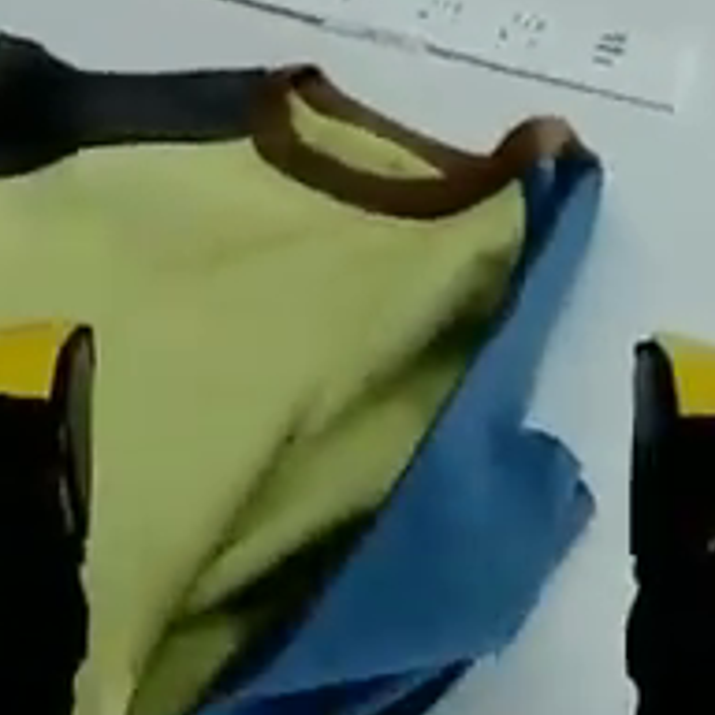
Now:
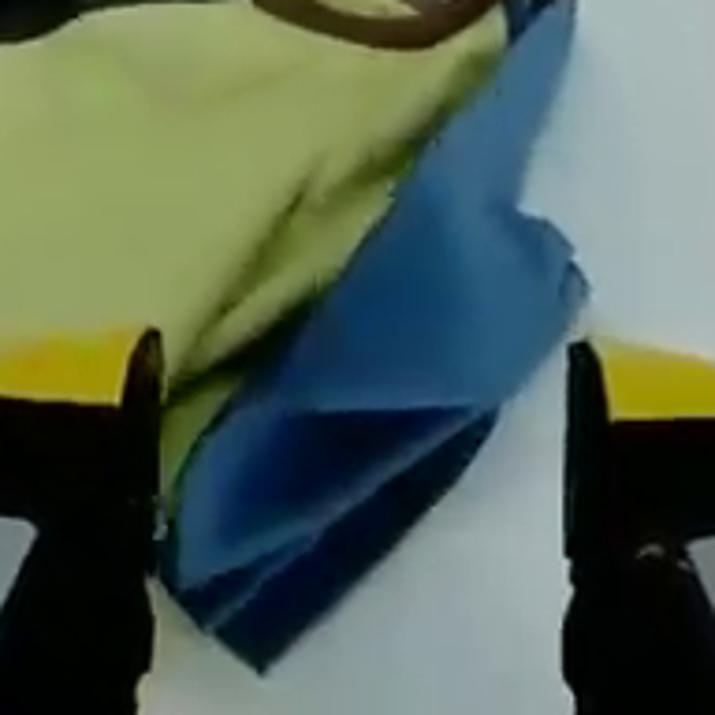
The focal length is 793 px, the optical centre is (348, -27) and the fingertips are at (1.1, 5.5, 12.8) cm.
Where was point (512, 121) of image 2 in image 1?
[526, 322]
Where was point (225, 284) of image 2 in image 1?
[221, 516]
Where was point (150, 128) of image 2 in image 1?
[144, 294]
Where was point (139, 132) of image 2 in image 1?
[132, 306]
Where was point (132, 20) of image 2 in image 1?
[127, 159]
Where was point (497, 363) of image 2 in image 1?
[495, 609]
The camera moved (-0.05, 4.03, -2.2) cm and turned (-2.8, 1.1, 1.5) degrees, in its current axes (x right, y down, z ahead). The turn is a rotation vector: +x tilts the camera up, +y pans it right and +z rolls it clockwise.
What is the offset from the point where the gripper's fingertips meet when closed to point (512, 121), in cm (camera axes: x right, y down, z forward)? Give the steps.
Same point in image 1: (526, 322)
Lens distortion: too large to triangulate
Estimated depth ~ 21.3 cm
Right of the camera ~ 4.5 cm
Down from the camera ~ 4.1 cm
Offset = (right, down, depth) - fingertips = (4.5, 4.1, 21.3) - (1.1, 5.5, 12.8) = (3.4, -1.4, 8.5) cm
Between the fingers? no
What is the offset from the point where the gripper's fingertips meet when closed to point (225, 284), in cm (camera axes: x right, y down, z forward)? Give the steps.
Same point in image 1: (221, 516)
Lens distortion: too large to triangulate
Estimated depth ~ 17.8 cm
Right of the camera ~ -2.9 cm
Down from the camera ~ 7.5 cm
Offset = (right, down, depth) - fingertips = (-2.9, 7.5, 17.8) - (1.1, 5.5, 12.8) = (-4.0, 2.0, 5.0) cm
Between the fingers? no
